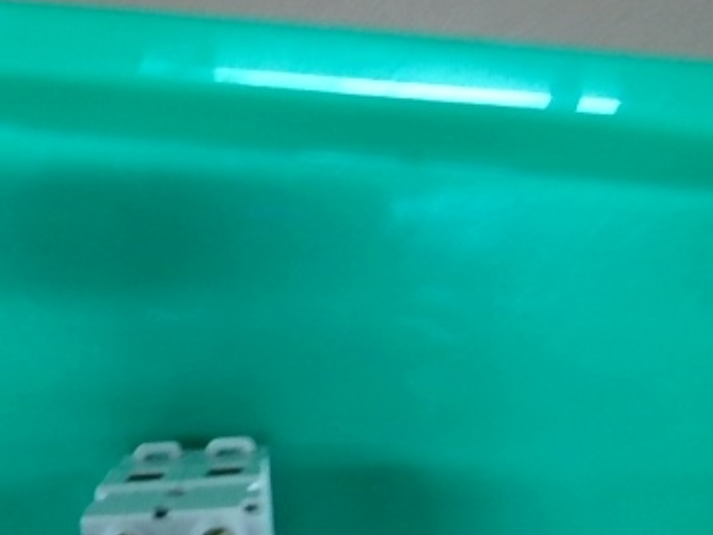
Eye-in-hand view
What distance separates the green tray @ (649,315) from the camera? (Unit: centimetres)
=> 19.5 centimetres
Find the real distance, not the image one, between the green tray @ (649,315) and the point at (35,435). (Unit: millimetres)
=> 154 millimetres
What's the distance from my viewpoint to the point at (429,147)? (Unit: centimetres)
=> 17.9 centimetres
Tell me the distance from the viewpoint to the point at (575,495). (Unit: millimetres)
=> 198 millimetres
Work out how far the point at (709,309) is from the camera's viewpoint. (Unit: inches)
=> 7.7 inches
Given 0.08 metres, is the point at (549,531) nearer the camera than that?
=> no
